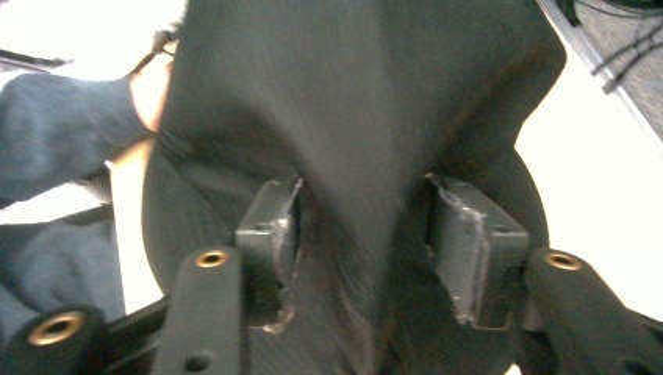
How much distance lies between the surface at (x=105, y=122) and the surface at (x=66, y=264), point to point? 17.9 cm or so.
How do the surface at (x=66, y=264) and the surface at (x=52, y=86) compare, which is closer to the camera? The surface at (x=52, y=86), it seems.
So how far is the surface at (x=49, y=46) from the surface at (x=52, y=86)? That's roughly 93.4 cm.
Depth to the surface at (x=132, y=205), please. Approximately 38.7 cm.
